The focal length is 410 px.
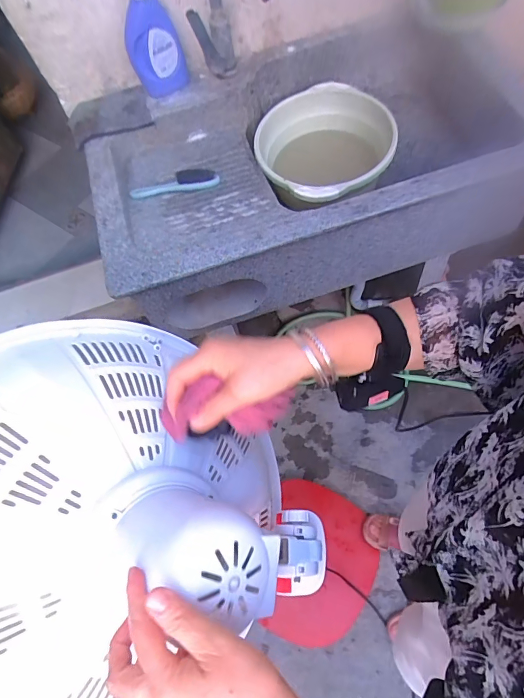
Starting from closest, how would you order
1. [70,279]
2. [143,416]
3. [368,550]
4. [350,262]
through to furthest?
[143,416]
[350,262]
[368,550]
[70,279]

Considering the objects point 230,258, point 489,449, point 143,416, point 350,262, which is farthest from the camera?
point 350,262

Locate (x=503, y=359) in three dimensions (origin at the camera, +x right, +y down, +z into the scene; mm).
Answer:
(223, 10, 358)

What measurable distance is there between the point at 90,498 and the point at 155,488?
56 mm

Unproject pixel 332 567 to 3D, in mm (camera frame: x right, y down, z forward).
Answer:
(200, 621, 1100)

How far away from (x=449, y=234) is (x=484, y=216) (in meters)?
0.078

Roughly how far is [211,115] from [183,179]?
201 mm

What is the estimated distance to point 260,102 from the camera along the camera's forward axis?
0.969 metres

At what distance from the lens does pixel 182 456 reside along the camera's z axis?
431 mm

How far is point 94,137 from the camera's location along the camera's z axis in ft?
2.918

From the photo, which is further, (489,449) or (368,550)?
(368,550)

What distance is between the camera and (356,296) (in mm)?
1421

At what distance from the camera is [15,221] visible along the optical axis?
5.958 ft

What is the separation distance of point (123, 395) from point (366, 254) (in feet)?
1.903

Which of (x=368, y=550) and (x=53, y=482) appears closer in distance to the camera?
(x=53, y=482)

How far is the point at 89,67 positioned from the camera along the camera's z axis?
91.5cm

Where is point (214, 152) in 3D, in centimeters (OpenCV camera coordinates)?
(-10.0, -43.1, 93.7)

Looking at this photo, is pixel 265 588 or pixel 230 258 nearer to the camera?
pixel 265 588

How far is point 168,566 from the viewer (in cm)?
28.8

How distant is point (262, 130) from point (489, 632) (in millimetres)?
1002

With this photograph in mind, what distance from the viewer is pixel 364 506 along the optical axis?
119.8 centimetres

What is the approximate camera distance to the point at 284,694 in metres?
0.239

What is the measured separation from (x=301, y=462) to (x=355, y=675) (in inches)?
23.38
